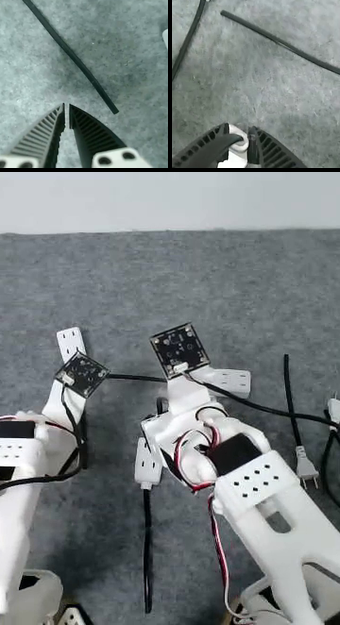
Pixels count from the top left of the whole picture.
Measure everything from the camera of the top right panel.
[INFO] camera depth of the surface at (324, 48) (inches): 8.7
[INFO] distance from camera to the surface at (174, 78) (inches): 8.9
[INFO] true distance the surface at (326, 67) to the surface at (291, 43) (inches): 1.5
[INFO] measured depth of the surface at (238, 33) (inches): 9.1
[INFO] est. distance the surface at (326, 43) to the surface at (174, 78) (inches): 5.7
